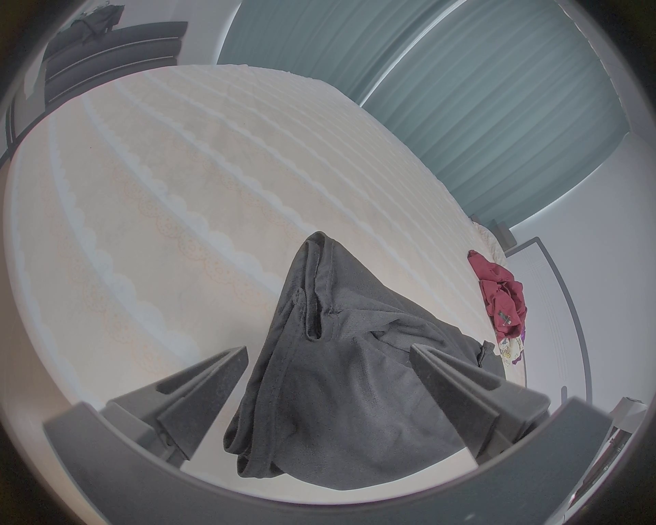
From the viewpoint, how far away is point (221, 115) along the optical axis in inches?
7.99

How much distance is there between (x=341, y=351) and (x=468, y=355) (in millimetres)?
285

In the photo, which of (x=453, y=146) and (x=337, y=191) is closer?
(x=337, y=191)

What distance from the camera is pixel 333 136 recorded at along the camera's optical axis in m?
0.365

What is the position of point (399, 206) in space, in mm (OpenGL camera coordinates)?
(161, 125, -366)

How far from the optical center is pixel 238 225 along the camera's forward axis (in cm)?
15.0

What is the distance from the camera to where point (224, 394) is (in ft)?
0.215

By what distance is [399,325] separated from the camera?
0.177 metres

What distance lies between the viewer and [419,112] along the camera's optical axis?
995mm

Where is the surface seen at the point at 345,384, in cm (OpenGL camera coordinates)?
(1.4, -9.6, -12.3)

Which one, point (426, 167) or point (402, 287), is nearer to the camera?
point (402, 287)

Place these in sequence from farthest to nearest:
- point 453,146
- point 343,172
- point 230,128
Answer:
point 453,146, point 343,172, point 230,128

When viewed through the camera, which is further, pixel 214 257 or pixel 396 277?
pixel 396 277

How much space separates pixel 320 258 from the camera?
6.31 inches

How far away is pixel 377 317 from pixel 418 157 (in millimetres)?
1611

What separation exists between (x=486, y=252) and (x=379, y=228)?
1159 mm

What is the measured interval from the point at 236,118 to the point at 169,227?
231 mm

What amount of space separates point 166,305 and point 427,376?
0.518 ft

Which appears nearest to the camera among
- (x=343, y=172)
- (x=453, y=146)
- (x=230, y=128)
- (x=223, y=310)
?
(x=223, y=310)

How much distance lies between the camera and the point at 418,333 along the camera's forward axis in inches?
7.26

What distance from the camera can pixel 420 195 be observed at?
52.0 cm

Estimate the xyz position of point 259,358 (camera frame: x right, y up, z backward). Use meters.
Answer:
(-0.046, -0.065, -0.108)

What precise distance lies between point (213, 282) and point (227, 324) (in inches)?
1.30
